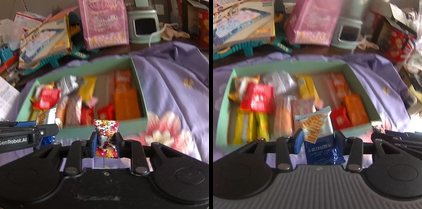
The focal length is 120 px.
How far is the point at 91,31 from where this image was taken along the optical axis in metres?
0.44

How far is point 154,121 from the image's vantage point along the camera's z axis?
10.31 inches

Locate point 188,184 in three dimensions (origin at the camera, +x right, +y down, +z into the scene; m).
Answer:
(0.039, 0.037, 0.036)

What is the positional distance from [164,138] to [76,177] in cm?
23.3

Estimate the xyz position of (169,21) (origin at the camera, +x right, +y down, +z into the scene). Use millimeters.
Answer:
(518, -670, 681)

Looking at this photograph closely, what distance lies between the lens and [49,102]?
1.159 feet

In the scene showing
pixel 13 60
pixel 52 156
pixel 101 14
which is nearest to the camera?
pixel 52 156

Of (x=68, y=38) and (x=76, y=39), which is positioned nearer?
(x=68, y=38)

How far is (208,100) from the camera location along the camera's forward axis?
25.4 centimetres

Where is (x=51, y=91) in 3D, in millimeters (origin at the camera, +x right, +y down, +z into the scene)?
(-178, -46, 369)

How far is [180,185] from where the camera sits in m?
0.04

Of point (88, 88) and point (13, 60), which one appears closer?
point (88, 88)

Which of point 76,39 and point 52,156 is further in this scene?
point 76,39

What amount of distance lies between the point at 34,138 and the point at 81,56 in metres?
0.48

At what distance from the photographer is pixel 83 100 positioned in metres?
0.32

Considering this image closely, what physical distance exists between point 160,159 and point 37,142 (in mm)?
118

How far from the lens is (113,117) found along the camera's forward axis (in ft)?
0.90

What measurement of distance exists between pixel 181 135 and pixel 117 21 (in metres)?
0.50

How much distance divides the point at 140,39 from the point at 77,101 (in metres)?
0.44

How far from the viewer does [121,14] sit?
0.41 meters

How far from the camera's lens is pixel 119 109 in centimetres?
27.6

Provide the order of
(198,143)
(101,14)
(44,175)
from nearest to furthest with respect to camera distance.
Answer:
1. (44,175)
2. (198,143)
3. (101,14)

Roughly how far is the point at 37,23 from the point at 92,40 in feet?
1.66
